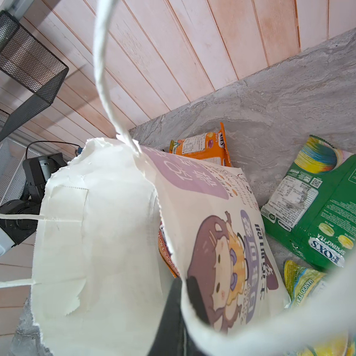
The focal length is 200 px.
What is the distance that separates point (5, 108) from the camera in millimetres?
676

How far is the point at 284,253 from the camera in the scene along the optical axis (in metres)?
0.304

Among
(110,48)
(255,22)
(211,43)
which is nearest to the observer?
(255,22)

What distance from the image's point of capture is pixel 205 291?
0.307 ft

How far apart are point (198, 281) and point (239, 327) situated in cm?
5.2

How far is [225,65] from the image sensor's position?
0.472 m

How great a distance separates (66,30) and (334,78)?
22.48 inches

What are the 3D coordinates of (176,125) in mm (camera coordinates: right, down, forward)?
(-4, -143, 579)

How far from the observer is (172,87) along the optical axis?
55.2 centimetres

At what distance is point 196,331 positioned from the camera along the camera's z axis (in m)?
0.064

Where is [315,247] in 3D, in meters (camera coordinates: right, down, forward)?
(0.194, 0.091, 0.273)

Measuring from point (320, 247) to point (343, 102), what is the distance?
24.1 cm

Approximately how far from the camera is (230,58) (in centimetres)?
45.7

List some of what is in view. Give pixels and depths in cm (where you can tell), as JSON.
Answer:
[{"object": "orange pouch", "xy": [202, 144], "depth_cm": 43.9}, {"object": "cartoon-girl wall", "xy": [221, 246]}]

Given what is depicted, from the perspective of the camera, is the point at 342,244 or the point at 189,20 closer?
the point at 342,244

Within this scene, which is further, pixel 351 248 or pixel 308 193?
pixel 308 193

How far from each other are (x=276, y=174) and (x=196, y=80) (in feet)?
1.031

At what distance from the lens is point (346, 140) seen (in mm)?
311
